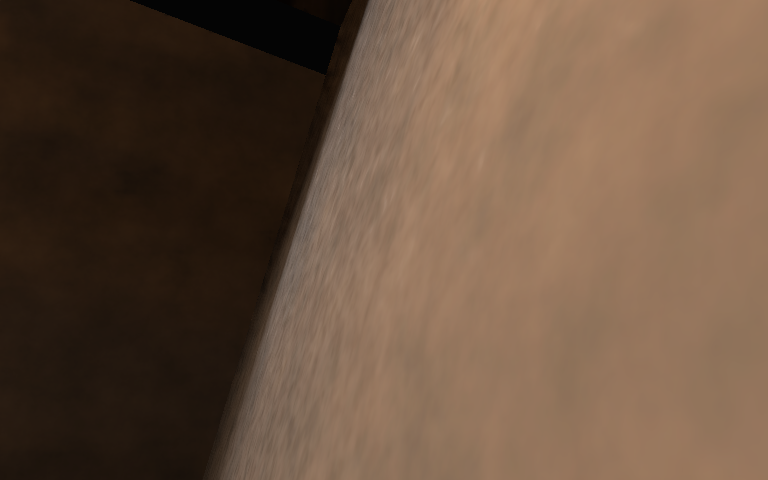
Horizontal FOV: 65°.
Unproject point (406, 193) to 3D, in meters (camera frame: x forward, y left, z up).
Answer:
(0.789, -0.030, 0.061)

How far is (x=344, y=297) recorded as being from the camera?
3.156 ft

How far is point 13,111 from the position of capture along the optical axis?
9.912ft

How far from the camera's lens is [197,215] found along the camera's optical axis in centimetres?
319.8

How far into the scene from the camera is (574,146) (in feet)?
1.319

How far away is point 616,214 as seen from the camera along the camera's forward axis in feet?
1.094

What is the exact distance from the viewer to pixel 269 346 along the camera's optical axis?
5.790 feet

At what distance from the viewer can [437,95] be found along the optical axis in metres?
0.793

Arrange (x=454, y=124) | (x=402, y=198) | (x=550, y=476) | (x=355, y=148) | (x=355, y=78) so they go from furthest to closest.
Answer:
(x=355, y=78) > (x=355, y=148) > (x=402, y=198) > (x=454, y=124) > (x=550, y=476)

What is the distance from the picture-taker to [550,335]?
0.359 m

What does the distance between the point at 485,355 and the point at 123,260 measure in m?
2.972

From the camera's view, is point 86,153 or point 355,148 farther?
point 86,153

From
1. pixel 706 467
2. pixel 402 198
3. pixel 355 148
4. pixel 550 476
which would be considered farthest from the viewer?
pixel 355 148

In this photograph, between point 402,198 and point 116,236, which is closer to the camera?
point 402,198

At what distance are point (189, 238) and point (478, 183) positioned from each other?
2.843m

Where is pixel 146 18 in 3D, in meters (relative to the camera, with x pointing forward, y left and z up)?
(3.294, 1.301, 1.213)

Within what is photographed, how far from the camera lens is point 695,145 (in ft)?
0.950

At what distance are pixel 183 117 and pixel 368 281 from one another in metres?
2.744

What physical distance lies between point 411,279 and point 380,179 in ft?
1.164

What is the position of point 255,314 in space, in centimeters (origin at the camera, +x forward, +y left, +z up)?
(268.7, 57.4, -33.3)

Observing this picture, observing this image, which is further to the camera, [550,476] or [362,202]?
[362,202]

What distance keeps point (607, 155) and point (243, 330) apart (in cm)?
298.8

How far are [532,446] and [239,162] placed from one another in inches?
123.80
